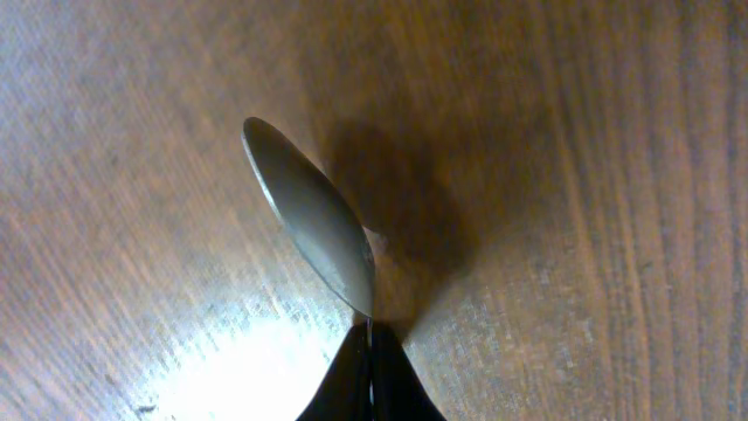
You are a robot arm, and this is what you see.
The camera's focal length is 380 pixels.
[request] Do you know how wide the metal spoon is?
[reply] 13 mm
